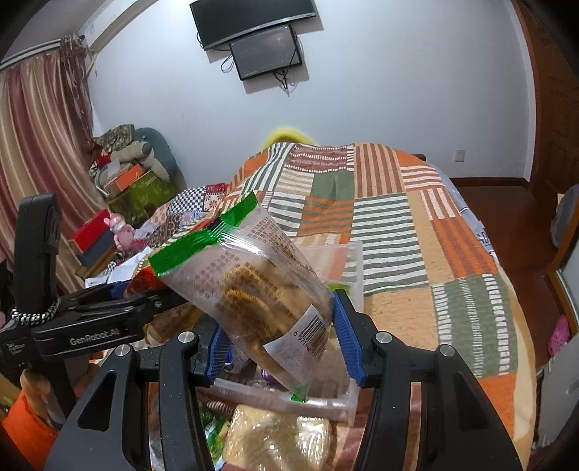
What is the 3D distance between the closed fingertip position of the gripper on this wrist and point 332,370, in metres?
0.102

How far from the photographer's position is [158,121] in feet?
4.464

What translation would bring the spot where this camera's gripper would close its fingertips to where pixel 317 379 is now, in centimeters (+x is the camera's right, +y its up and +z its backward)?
(3.0, -8.8, -4.4)

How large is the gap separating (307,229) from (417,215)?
22.5 centimetres

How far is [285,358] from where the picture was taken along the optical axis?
93mm

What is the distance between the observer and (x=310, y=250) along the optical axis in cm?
23.3

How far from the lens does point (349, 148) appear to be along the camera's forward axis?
62.6 centimetres

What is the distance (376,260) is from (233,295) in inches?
10.87

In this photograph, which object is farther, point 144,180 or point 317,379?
point 144,180

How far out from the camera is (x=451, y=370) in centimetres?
5.0

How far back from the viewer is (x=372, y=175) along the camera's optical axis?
0.505m

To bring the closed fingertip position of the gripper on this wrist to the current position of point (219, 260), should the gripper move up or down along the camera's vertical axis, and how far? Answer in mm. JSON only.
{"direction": "up", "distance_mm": 29}

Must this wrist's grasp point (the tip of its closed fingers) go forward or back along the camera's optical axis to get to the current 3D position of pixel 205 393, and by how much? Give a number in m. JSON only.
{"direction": "forward", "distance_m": 0.046}

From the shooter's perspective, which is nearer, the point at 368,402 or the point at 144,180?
the point at 368,402

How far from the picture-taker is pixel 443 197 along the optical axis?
1.207 ft

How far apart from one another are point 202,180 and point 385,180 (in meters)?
1.506

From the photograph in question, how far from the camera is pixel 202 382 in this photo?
63 mm

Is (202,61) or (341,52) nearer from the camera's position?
(341,52)

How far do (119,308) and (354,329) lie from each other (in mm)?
124

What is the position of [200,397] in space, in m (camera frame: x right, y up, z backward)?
(-0.084, -0.158, -0.174)

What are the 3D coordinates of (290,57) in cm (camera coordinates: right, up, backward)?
(3.8, 102.5, -94.8)

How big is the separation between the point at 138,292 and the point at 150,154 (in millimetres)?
1678

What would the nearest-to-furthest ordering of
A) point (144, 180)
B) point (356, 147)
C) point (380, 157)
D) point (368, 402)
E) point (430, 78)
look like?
1. point (368, 402)
2. point (380, 157)
3. point (356, 147)
4. point (430, 78)
5. point (144, 180)

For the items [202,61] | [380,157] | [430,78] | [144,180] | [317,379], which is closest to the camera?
[317,379]

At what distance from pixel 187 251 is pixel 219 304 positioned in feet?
0.077

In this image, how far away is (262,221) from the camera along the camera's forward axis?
0.109m

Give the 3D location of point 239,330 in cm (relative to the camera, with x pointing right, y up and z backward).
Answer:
(-1.8, -3.7, -8.6)
